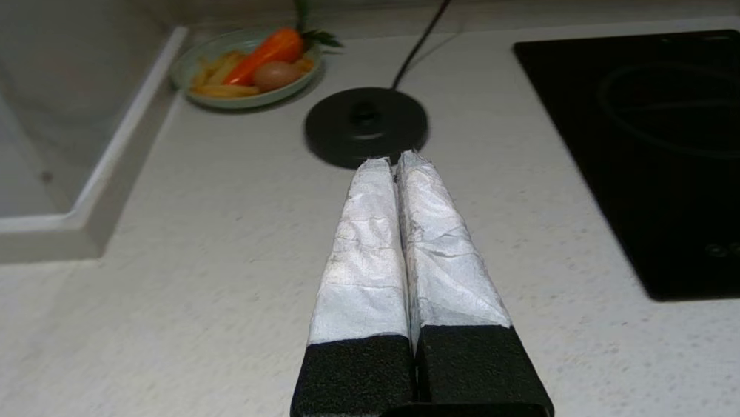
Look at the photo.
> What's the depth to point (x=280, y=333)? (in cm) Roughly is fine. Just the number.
36
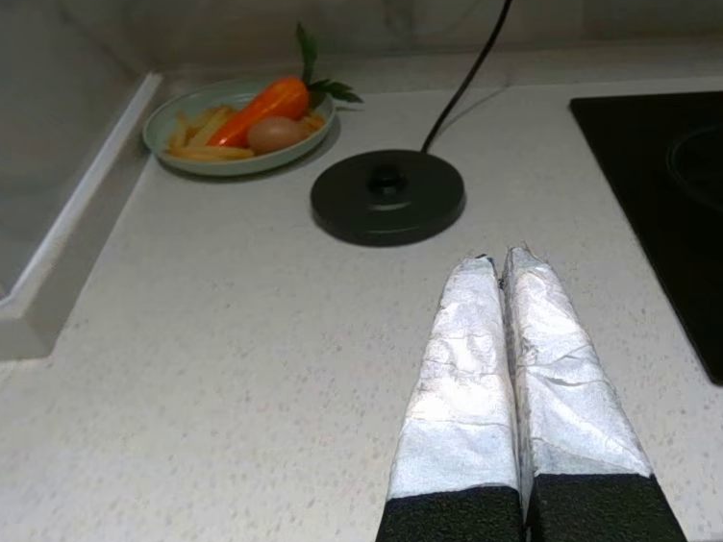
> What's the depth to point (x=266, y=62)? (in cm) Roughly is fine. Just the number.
76
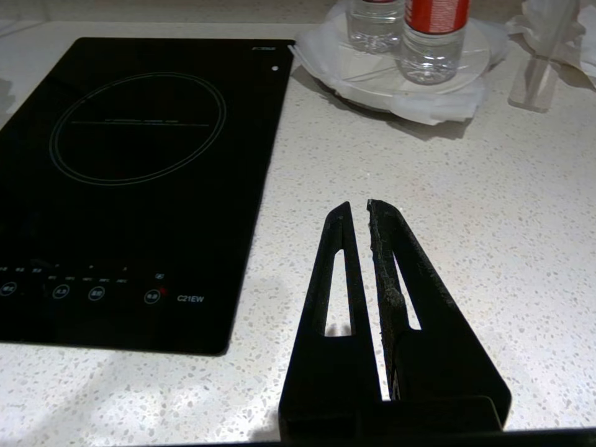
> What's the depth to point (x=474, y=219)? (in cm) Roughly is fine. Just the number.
35
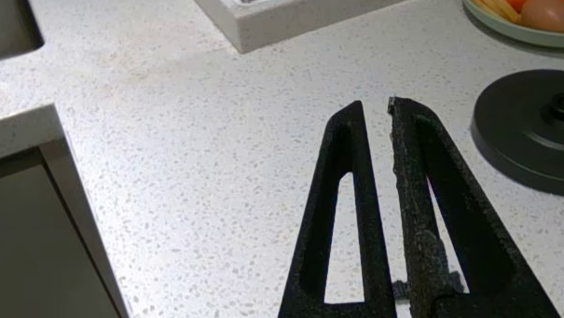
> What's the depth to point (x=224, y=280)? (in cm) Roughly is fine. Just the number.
40
